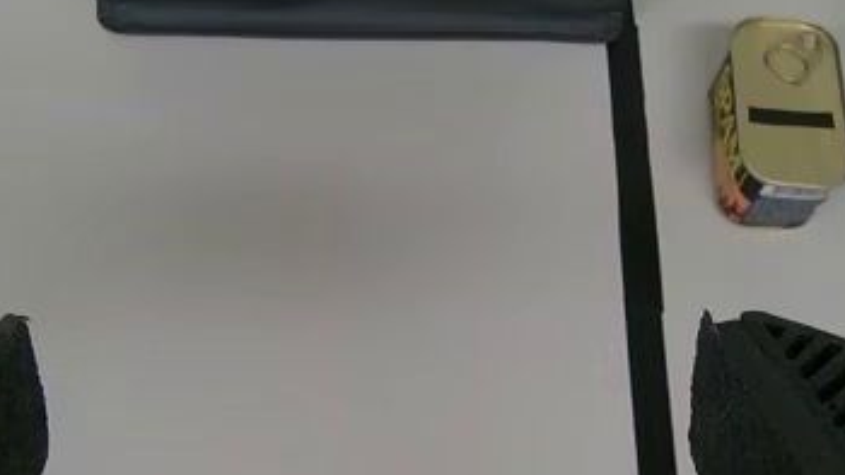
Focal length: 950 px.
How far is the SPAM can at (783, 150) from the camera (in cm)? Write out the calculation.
True size ≈ 10.8 cm
Edge pixels: (778, 21), (786, 228)
Size in the image = √((786 − 778)² + (228 − 21)²) = 207 px
Distance = focal length × true size ÷ size in the image = 950 × 10.8 ÷ 207 = 49.6 cm
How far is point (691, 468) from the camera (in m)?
0.44
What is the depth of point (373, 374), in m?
0.45
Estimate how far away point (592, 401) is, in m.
0.45
